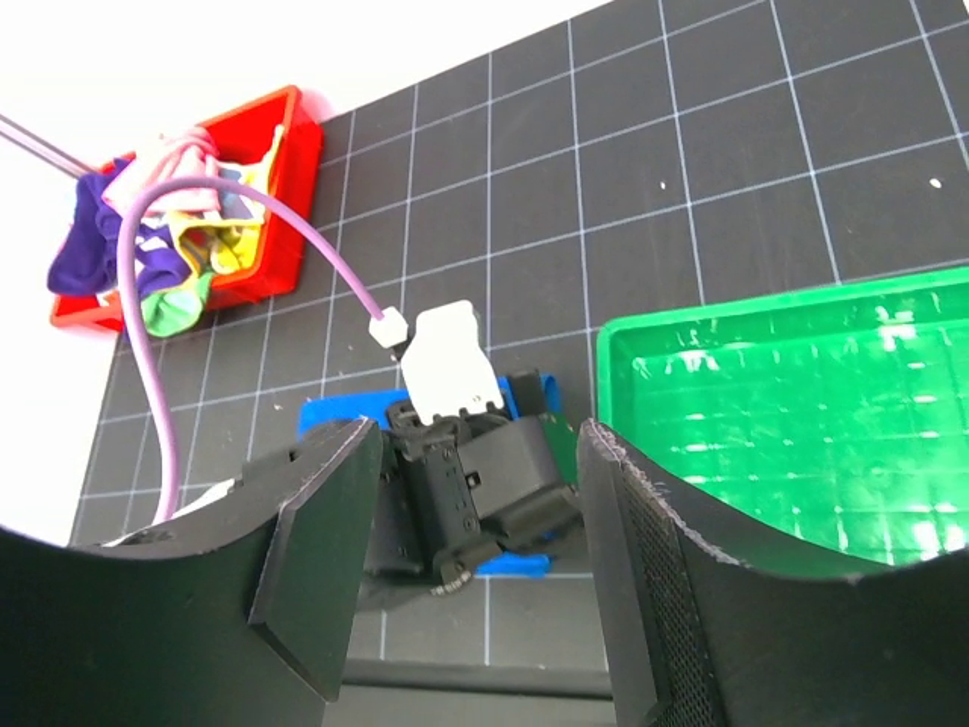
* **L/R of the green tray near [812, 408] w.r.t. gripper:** right
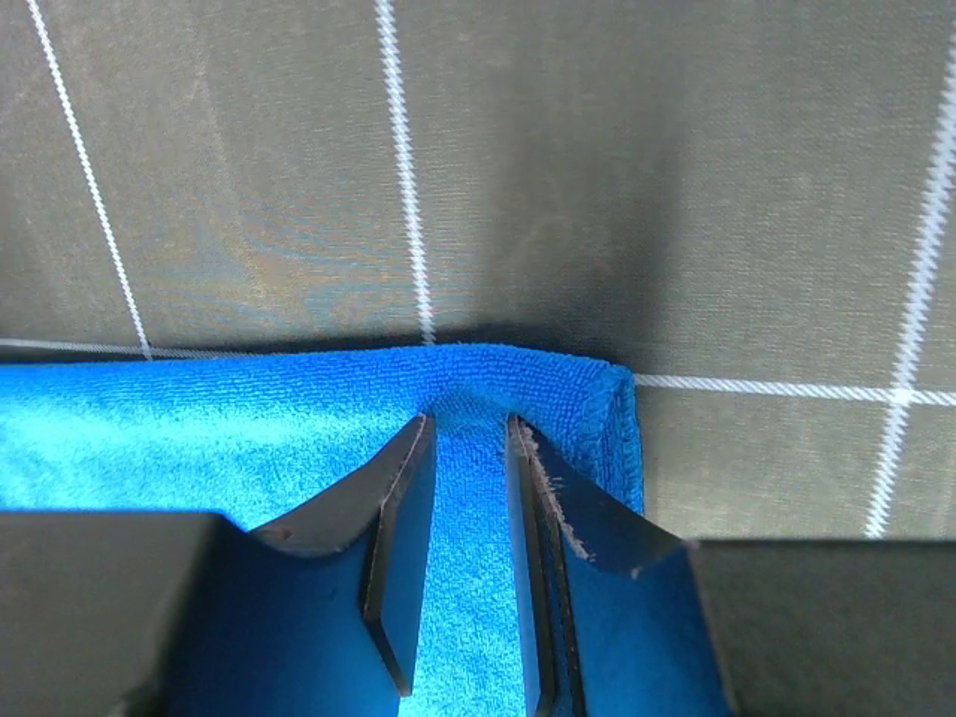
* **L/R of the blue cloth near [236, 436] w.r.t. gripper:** left
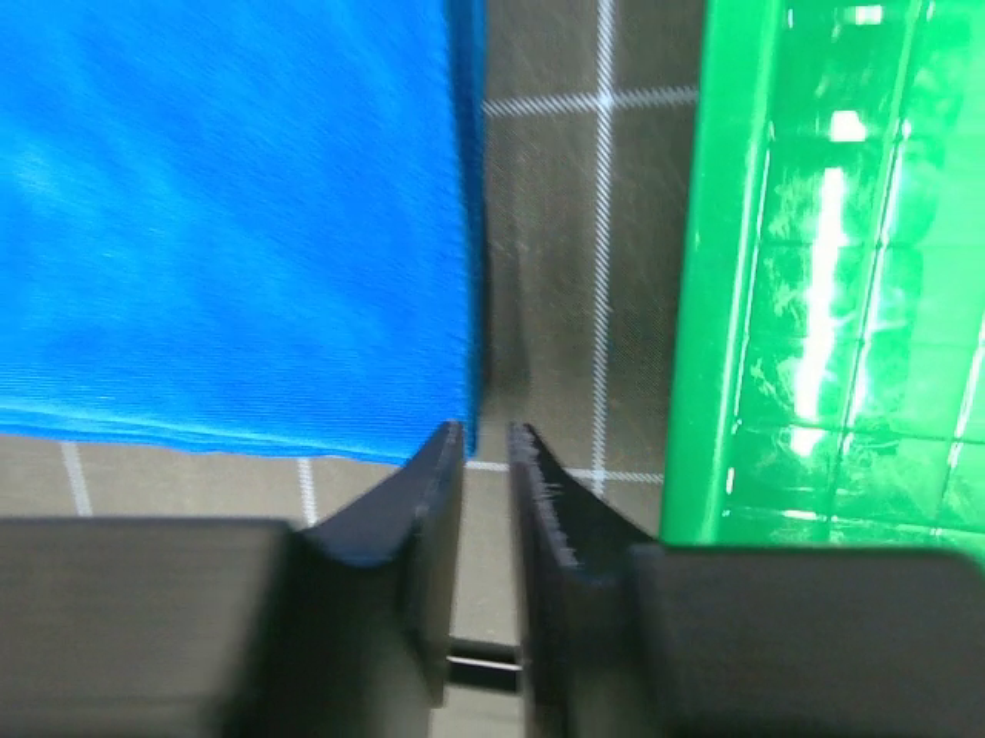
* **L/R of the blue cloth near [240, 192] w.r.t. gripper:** left
